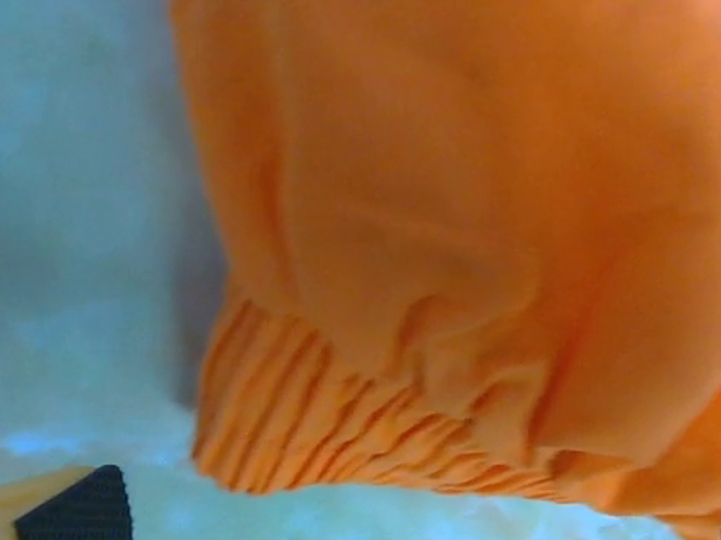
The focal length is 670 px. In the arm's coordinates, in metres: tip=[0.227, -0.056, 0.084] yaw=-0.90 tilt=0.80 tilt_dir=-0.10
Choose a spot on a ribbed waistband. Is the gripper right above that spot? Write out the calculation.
Ribbed waistband: pixel (349, 433)
Spot straight below the gripper: (307, 413)
Gap right in the picture: about 0.009 m
Gap up in the picture: about -0.005 m
Picture right, in the arm's axes = (cos(yaw), sin(yaw)) = (cos(-0.90), sin(-0.90)) = (0.622, -0.783)
Picture up, in the arm's axes = (-sin(yaw), cos(yaw)) = (0.783, 0.622)
Move = gap right * picture right + gap up * picture up = 0.009 * (0.622, -0.783) + (-0.005) * (0.783, 0.622) = (0.002, -0.010) m
Target = tip + move = (0.227, -0.056) + (0.002, -0.010) = (0.229, -0.066) m
Distance to move = sqrt(0.002^2 + (-0.010)^2) = 0.010 m
Lined up (within 0.02 m)? 0.010 < 0.02, so yes
